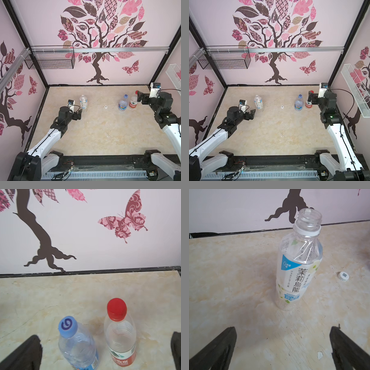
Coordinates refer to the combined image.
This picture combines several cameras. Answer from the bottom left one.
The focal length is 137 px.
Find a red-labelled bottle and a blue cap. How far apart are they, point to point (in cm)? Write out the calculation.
Red-labelled bottle: pixel (120, 342), depth ≈ 25.4 cm
Blue cap: pixel (67, 326), depth ≈ 23.7 cm
Offset in the image plane ≈ 9.9 cm
Depth offset = 25.4 - 23.7 = 1.7 cm
Straight-line distance = √(offset in the image plane² + depth offset²) = √(9.9² + 1.7²) = 10.0 cm
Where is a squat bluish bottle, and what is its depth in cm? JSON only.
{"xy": [79, 351], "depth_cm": 25.5}
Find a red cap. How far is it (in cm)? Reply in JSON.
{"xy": [117, 309], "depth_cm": 21.6}
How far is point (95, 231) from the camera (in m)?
0.534
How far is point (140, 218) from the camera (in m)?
0.495
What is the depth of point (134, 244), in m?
0.558
